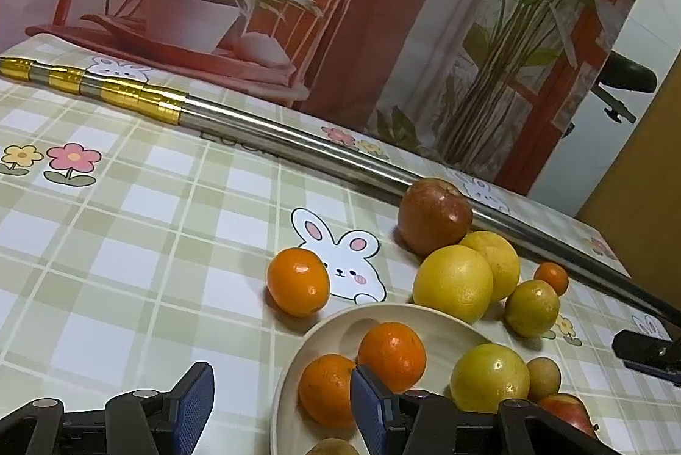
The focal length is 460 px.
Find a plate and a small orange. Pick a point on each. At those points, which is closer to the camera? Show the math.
Plate: at (445, 336), depth ≈ 26.9 cm
Small orange: at (323, 386), depth ≈ 19.7 cm
Comparison: 19.7 < 26.9
Answer: small orange
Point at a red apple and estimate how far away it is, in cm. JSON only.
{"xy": [567, 402], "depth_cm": 20.0}
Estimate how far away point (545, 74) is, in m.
0.659
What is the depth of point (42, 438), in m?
0.076
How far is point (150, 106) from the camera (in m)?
0.371
